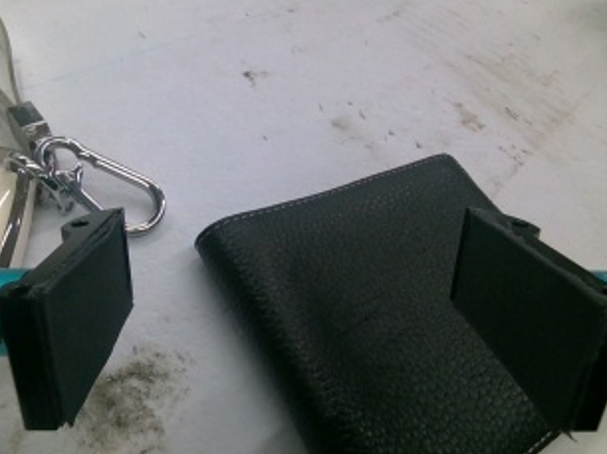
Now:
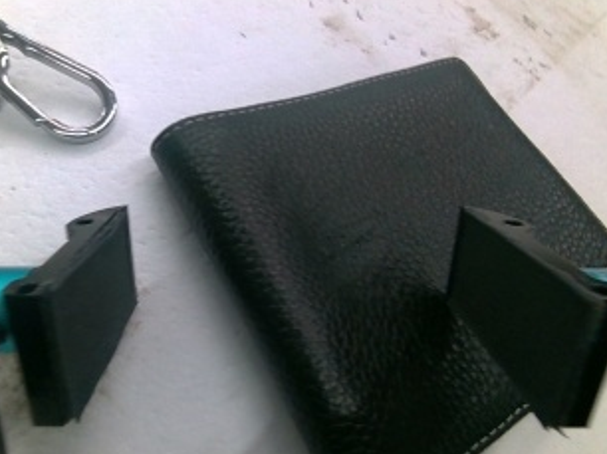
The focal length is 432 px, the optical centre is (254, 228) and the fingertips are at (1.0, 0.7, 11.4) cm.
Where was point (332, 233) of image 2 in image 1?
[345, 312]
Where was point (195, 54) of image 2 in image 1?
[226, 156]
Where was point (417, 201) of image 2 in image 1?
[416, 281]
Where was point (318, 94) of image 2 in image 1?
[330, 191]
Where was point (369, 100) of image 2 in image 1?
[372, 195]
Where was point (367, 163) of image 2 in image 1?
[372, 250]
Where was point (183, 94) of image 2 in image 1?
[218, 191]
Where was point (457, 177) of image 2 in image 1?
[449, 259]
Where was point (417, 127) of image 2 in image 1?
[413, 217]
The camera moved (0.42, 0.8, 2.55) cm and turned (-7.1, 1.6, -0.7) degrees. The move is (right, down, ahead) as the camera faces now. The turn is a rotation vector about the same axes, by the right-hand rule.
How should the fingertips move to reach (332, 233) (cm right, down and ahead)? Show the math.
Same point in image 1: (345, 312)
Lens distortion: small
Without the rotation = (345, 312) rotated by (7.1, -1.6, 0.7) degrees = (330, 258)
Parallax in y = 258 − 233 = 25 px
Pixels from centre = 258 − 228 = 30 px
Depth = (focal length × move down − pixels from centre × move ahead) / parallax = (432 × 0.8 − 30 × 2.55) / 25 = (345.6 − 76.5) / 25 = 269.1 / 25 = 10.8 cm
Right of the camera = (x − centre x) × depth / focal length = (332 − 254) × 10.8 / 432 = 2.0 cm
Down from the camera = (y − centre y) × depth / focal length = (233 − 228) × 10.8 / 432 = 0.1 cm
Offset = (right, down, depth) − fingertips = (2.0, 0.1, 10.8) − (1.0, 0.7, 11.4) = (1.0, -0.6, -0.6) cm
If I closed now, would that point be between the fingertips? yes
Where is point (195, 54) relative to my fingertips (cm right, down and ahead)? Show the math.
Same point in image 1: (226, 156)
Lens distortion: small
Without the rotation = (226, 156) rotated by (7.1, -1.6, 0.7) degrees = (214, 99)
Parallax in y = 99 − 54 = 45 px
Pixels from centre = 99 − 228 = -129 px
Depth = (focal length × move down − pixels from centre × move ahead) / parallax = (432 × 0.8 − (-129) × 2.55) / 45 = (345.6 − (-328.95)) / 45 = 674.55 / 45 = 15.0 cm
Right of the camera = (x − centre x) × depth / focal length = (195 − 254) × 15.0 / 432 = -2.0 cm
Down from the camera = (y − centre y) × depth / focal length = (54 − 228) × 15.0 / 432 = -6.0 cm
Offset = (right, down, depth) − fingertips = (-2.0, -6.0, 15.0) − (1.0, 0.7, 11.4) = (-3.0, -6.7, 3.6) cm
If I closed now, would that point be between the fingertips? no
